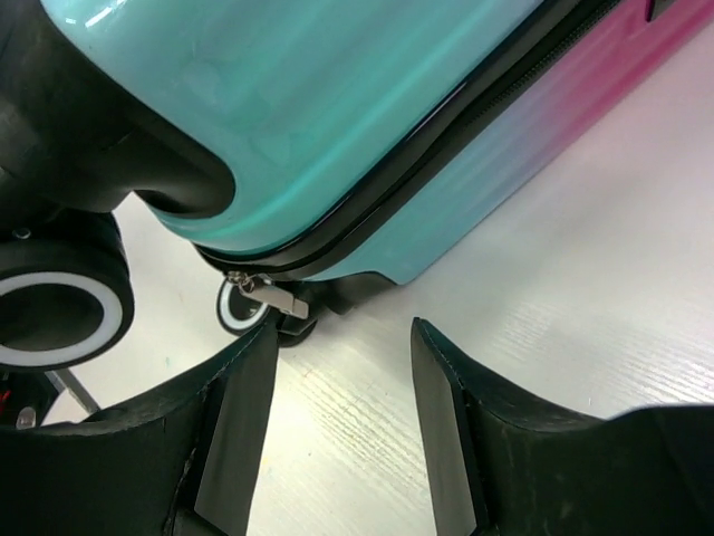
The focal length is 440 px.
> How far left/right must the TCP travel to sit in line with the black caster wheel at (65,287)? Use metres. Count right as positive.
-0.090
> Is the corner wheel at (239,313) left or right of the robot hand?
left
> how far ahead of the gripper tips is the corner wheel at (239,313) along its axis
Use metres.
0.080
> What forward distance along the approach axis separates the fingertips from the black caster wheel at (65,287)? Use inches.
0.2
